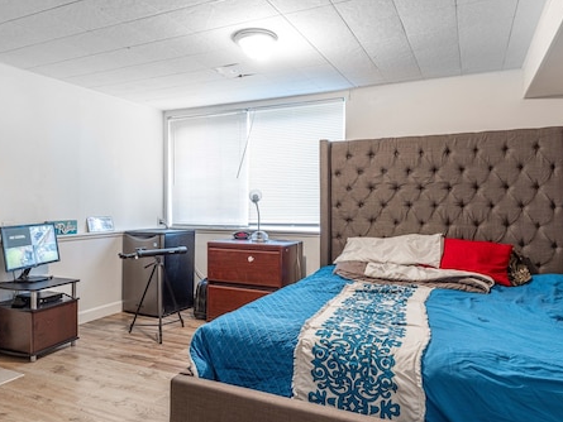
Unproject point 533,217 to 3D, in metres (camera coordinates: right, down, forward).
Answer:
(1.81, 0.05, 3.10)

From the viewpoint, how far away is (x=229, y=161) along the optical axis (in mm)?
4613

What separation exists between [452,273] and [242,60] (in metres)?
2.15

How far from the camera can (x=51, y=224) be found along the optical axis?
347cm

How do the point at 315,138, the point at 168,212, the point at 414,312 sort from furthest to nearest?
1. the point at 168,212
2. the point at 315,138
3. the point at 414,312

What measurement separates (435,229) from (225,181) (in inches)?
90.1

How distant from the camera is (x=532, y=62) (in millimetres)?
2899

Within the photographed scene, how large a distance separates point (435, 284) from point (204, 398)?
64.9 inches

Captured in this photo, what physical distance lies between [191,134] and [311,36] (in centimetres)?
241

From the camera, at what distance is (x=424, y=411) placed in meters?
1.51

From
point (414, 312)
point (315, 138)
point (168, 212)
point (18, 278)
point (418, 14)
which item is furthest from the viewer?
point (168, 212)

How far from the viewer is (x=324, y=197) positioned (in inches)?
147

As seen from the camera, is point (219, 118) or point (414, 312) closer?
point (414, 312)

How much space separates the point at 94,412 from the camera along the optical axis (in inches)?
89.8

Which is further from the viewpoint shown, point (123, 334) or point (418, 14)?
point (123, 334)

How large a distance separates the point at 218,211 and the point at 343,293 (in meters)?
2.51

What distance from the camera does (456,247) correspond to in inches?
120

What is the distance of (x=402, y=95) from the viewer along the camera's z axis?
3763 millimetres

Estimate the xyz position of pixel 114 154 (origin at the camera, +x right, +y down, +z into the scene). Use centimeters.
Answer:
(-174, -58, 430)

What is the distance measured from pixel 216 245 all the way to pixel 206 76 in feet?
4.99

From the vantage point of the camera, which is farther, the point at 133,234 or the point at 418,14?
the point at 133,234

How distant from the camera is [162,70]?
344cm

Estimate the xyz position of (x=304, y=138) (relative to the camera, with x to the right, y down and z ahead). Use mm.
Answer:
(224, -731, 4233)
